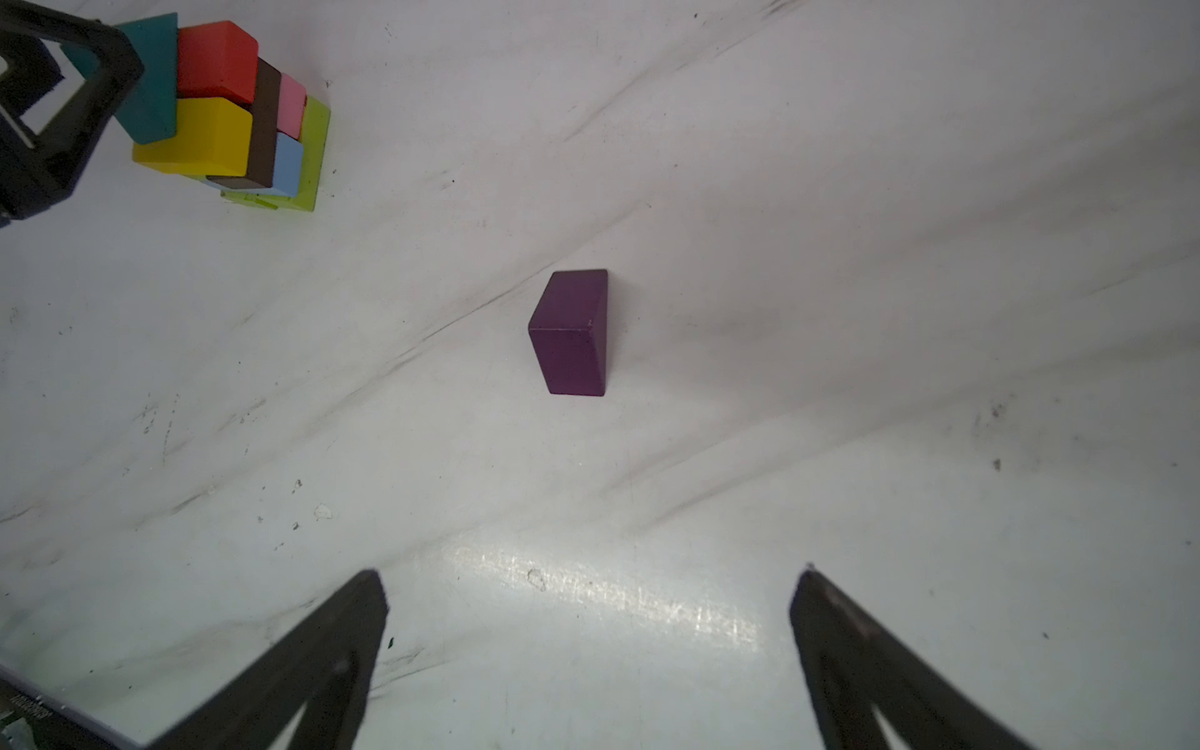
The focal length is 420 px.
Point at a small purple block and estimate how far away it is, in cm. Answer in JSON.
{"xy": [569, 324], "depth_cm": 18.0}
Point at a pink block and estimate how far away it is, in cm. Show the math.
Location: (294, 95)
Opposite edges: (289, 135), (294, 79)
Span in the image = sqrt((294 - 289)^2 + (135 - 79)^2) = 56 px
Actual span ≈ 3.0 cm
Depth = focal length * actual span / span in the image = 420 * 3.0 / 56 = 22.5 cm
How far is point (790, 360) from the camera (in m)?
0.181
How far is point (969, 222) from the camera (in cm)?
16.5
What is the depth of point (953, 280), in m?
0.165
